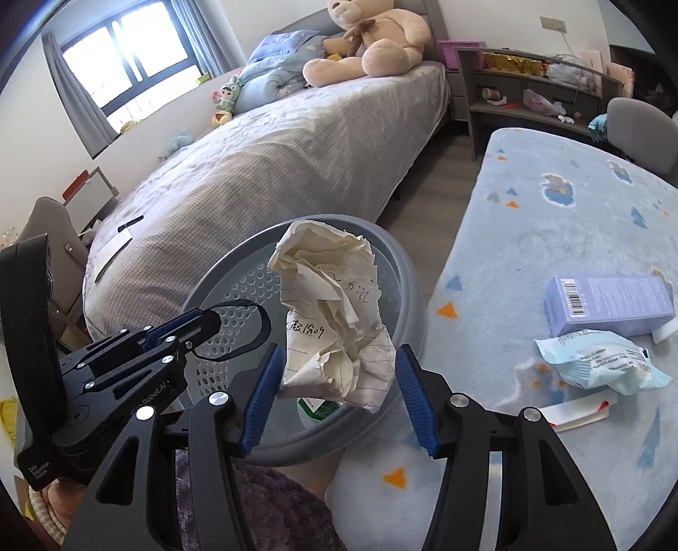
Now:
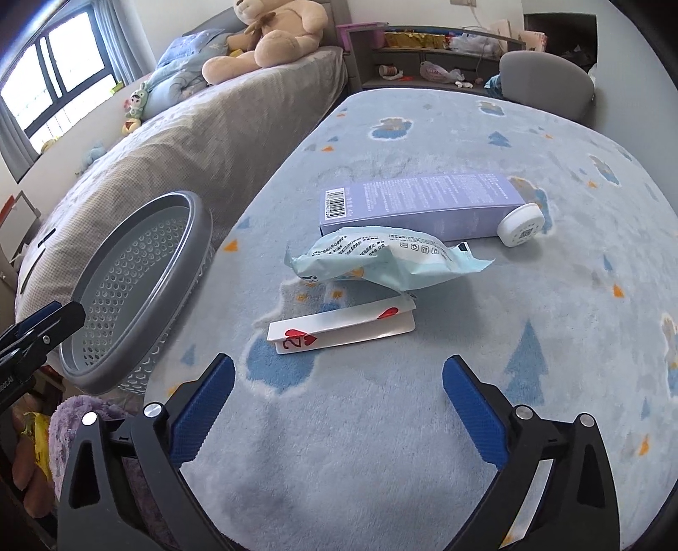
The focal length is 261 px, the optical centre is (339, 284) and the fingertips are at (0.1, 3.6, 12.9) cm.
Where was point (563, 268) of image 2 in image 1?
out of view
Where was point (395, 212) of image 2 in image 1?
[614, 317]
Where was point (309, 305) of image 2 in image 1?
[541, 393]
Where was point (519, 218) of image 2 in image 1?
[673, 327]
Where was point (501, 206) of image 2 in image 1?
[664, 315]
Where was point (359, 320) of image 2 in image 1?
[588, 412]
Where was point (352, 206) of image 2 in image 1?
[587, 305]
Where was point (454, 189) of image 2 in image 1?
[641, 295]
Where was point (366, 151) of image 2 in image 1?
[549, 216]
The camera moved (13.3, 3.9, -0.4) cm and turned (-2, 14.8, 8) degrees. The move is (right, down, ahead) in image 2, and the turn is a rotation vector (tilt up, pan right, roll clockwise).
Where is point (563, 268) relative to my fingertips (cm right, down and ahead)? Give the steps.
Match in image 1: out of view, so can't triangulate
Estimated depth ~ 14.5 cm
Right of the camera ~ 17.2 cm
Down from the camera ~ -1.2 cm
From the fingertips = (right, down, depth) - fingertips = (17.2, -1.2, 14.5) - (0.1, 3.6, 12.9) = (17.1, -4.8, 1.6) cm
Between the fingers? no
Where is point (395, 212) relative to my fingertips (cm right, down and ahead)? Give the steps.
Match in image 1: (614, 317)
Lens distortion: too large to triangulate
Estimated depth ~ 15.9 cm
Right of the camera ~ 3.5 cm
Down from the camera ~ -4.6 cm
From the fingertips = (right, down, depth) - fingertips = (3.5, -4.6, 15.9) - (0.1, 3.6, 12.9) = (3.4, -8.2, 3.0) cm
Between the fingers? no
